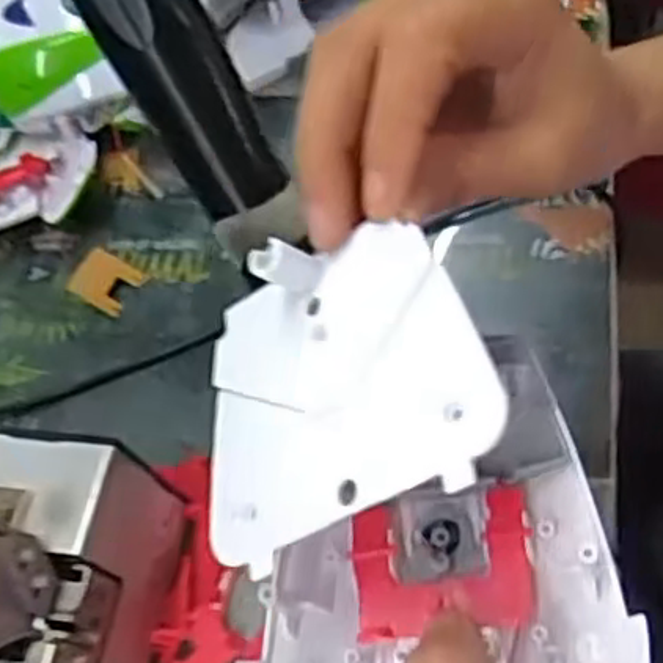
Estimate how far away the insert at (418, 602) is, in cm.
26.2
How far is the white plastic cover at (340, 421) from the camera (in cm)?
21.9
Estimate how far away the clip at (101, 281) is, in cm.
44.9
